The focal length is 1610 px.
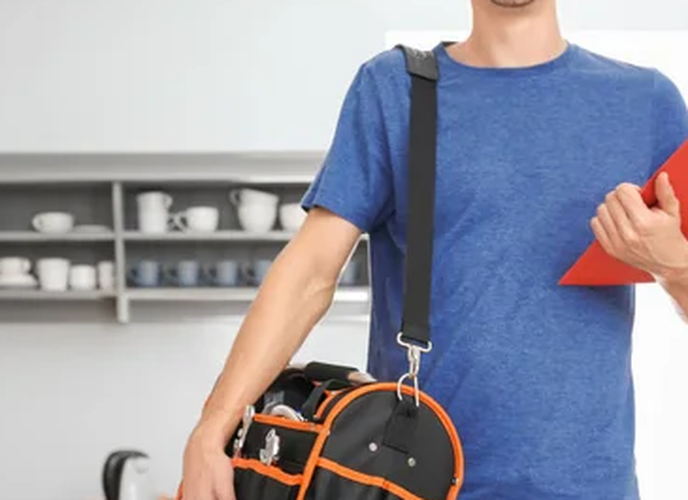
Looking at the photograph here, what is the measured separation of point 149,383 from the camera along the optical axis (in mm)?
5114

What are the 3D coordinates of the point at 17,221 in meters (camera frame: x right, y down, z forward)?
(-1.06, -0.09, 5.21)

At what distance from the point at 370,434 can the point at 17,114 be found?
4039 mm

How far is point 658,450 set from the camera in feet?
16.0

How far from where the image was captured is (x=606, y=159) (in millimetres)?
1460

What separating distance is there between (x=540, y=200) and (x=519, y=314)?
0.11 metres

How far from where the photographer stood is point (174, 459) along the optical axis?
16.6ft

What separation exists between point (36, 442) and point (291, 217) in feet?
3.61

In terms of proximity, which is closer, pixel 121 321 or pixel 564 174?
pixel 564 174

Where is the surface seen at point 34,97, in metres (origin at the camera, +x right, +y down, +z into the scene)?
(-1.00, -0.49, 5.18)

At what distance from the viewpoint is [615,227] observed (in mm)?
1331

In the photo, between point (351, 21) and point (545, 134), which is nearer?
point (545, 134)

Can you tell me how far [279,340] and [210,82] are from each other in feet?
12.4

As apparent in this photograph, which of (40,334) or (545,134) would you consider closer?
(545,134)

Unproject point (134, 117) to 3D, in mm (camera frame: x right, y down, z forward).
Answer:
(-671, -423, 5146)

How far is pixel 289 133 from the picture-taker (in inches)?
201

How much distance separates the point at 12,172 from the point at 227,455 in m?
3.73

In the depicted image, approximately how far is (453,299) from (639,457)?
3.62 metres

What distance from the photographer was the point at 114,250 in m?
5.16

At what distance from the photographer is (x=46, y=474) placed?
514 centimetres

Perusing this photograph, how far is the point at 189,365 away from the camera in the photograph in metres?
5.11
